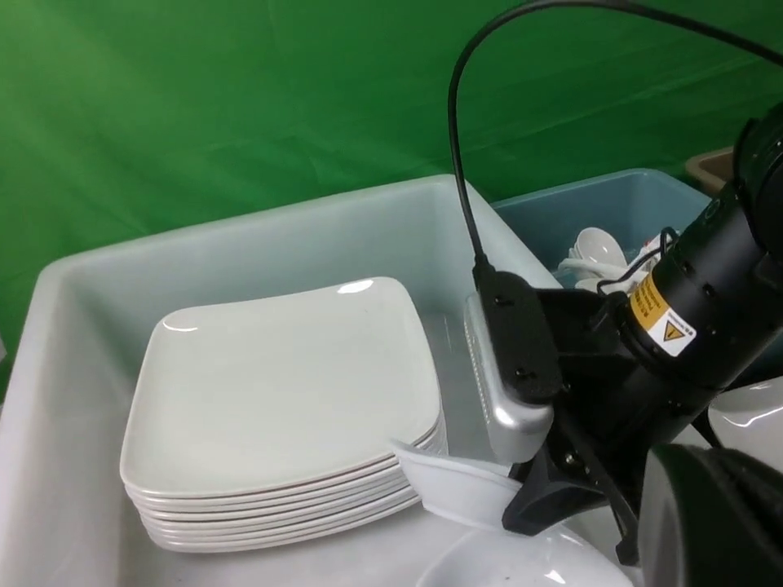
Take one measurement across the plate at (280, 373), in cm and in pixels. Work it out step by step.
Actual span ~ 24.3 cm
Edge pixels: (130, 415), (433, 366)
Span in pixels = sqrt((433 - 130)**2 + (415 - 366)**2) = 307 px
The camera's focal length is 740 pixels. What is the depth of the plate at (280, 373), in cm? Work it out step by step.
Depth = focal length * actual span / span in pixels = 740 * 24.3 / 307 = 58.6 cm
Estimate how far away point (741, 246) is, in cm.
30.1
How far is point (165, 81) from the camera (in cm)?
64.4
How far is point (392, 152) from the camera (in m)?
0.75
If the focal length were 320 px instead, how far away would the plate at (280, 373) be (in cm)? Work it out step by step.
Depth = focal length * actual span / span in pixels = 320 * 24.3 / 307 = 25.3 cm
